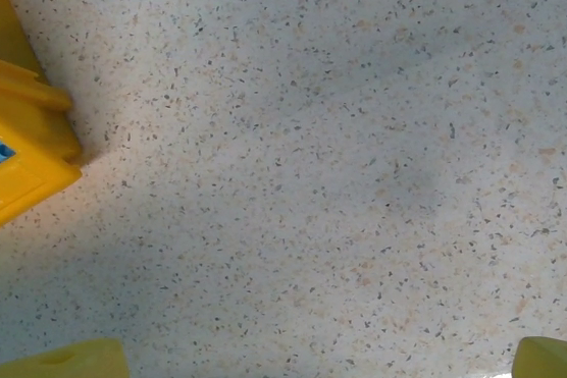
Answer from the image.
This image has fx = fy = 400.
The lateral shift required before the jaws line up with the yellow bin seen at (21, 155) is 15.0 centimetres to the left.
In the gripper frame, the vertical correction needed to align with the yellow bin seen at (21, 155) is 0.8 centimetres up.
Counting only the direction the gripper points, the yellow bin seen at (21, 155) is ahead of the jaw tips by 12.4 centimetres.
